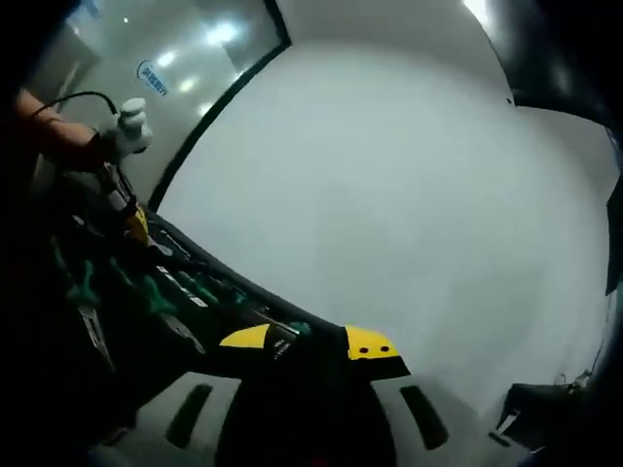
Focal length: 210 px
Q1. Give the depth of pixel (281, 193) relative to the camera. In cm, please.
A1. The depth is 74.8 centimeters.

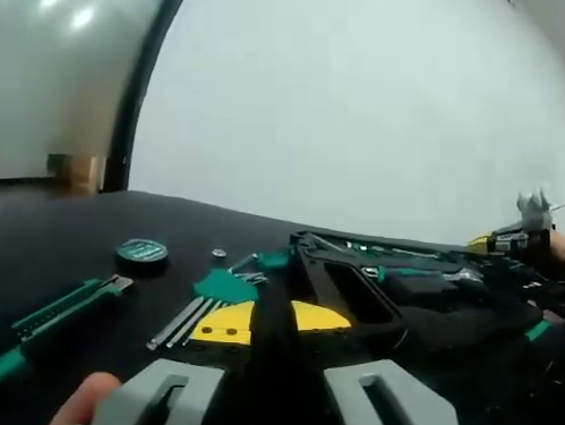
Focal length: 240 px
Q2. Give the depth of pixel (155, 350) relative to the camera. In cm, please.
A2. The depth is 10.2 centimeters.

